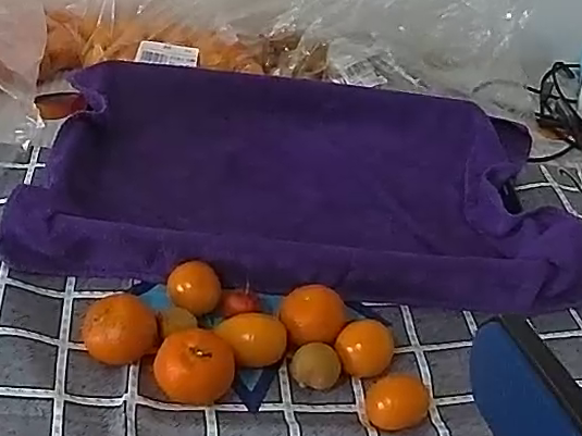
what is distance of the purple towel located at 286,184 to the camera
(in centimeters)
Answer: 49.7
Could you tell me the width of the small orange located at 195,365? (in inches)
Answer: 1.7
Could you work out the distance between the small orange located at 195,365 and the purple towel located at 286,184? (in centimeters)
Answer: 20.1
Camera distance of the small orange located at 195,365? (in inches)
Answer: 12.8
